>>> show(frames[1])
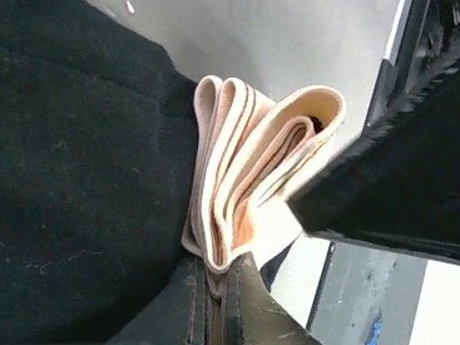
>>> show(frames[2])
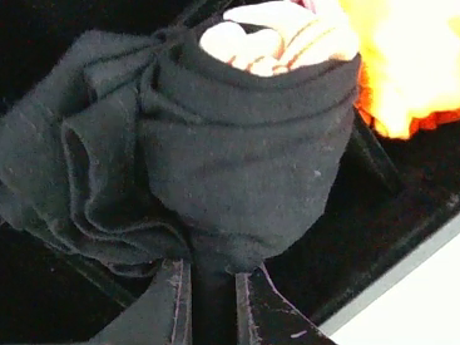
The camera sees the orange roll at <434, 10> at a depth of 0.124 metres.
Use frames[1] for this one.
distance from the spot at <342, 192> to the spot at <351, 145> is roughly 0.012 metres
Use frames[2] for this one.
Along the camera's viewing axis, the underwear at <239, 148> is 0.108 metres out.
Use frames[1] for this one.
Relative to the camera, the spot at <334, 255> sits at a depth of 0.227 metres.
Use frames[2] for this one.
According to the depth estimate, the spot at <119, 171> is 0.110 metres from the camera.
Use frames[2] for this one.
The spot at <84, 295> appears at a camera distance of 0.198 metres.
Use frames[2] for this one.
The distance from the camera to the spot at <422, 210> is 0.131 metres.
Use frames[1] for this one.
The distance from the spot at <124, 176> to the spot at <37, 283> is 0.033 metres.
